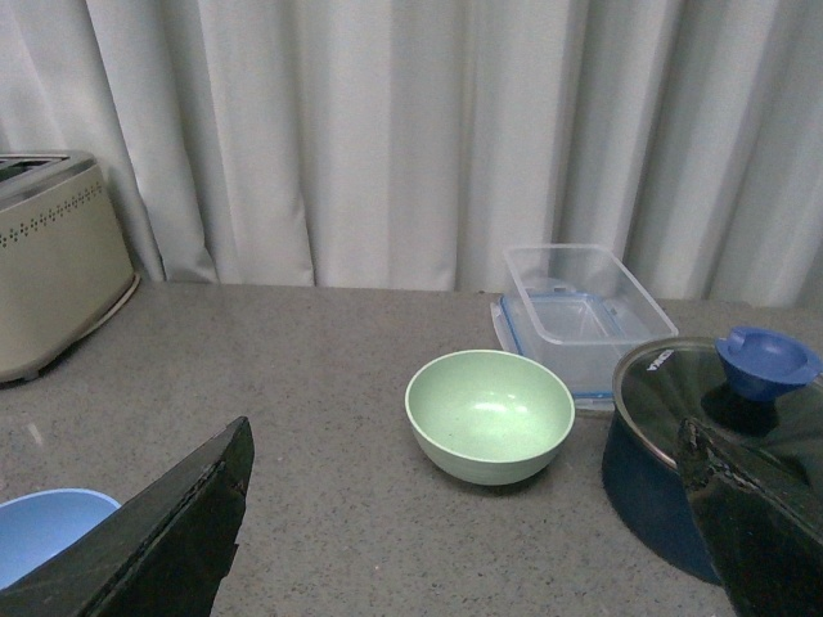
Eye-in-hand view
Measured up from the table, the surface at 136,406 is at 0.0 centimeters.
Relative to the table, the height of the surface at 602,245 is 7.4 centimeters.
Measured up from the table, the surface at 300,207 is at 11.8 centimeters.
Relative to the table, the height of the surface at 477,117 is 22.6 centimeters.
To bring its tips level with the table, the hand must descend 25.7 centimeters.
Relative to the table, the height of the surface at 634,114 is 23.1 centimeters.
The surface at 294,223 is 9.8 centimeters above the table.
